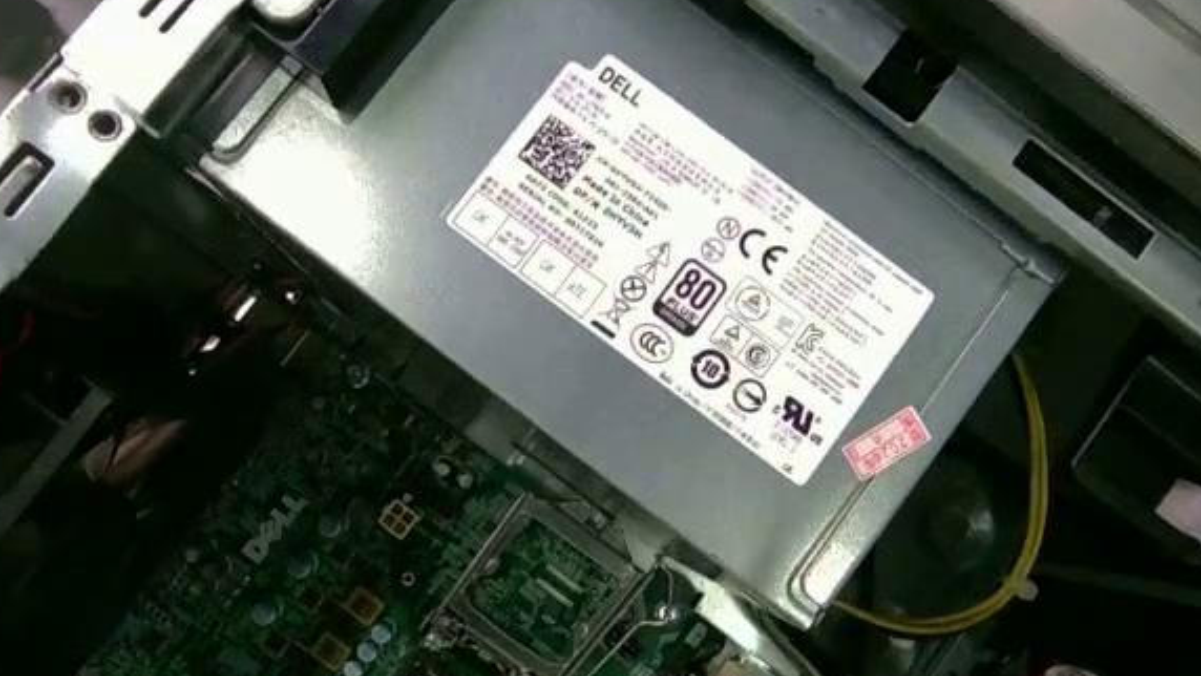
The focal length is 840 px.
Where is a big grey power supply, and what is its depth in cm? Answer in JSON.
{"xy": [666, 301], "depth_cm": 14.7}
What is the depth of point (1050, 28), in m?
0.133
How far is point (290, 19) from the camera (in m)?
0.136
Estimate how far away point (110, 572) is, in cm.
19.7
